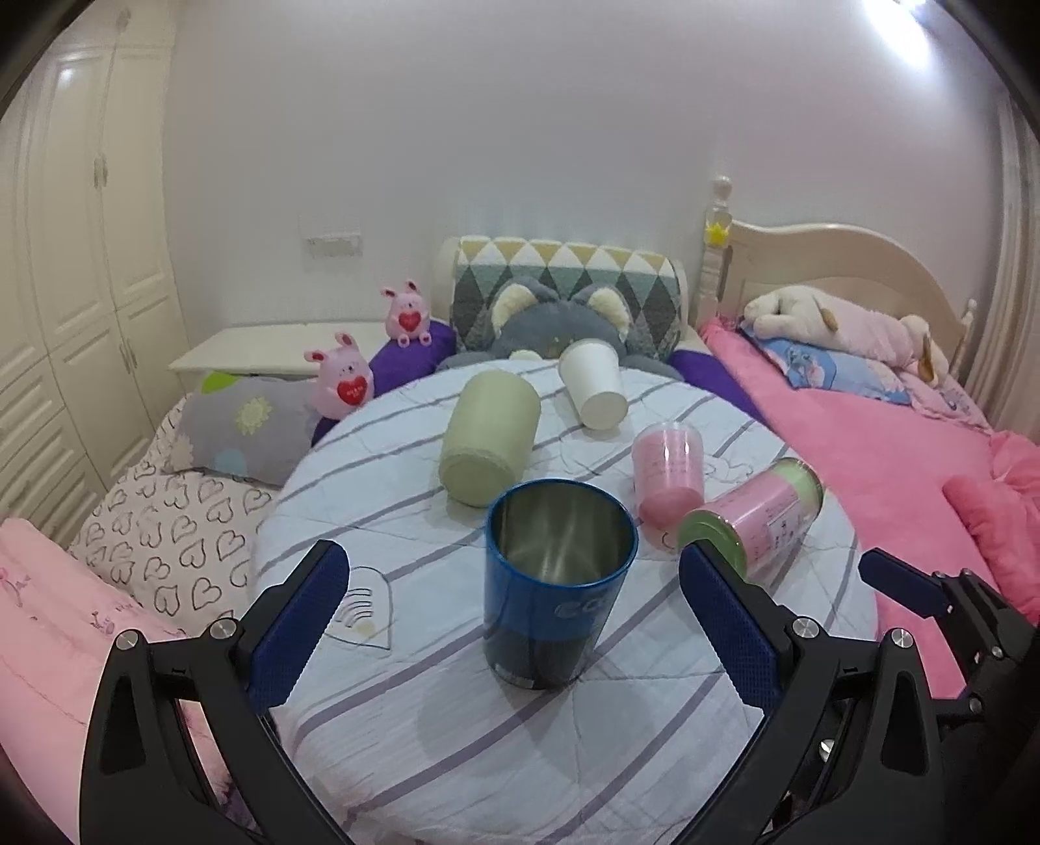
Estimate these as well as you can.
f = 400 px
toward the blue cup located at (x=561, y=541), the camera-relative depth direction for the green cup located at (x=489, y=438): closer
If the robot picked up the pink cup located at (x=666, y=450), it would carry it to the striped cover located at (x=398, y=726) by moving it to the left in the frame.
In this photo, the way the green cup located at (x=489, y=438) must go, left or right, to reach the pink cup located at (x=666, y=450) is right.
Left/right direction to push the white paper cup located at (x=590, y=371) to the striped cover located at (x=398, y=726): left.
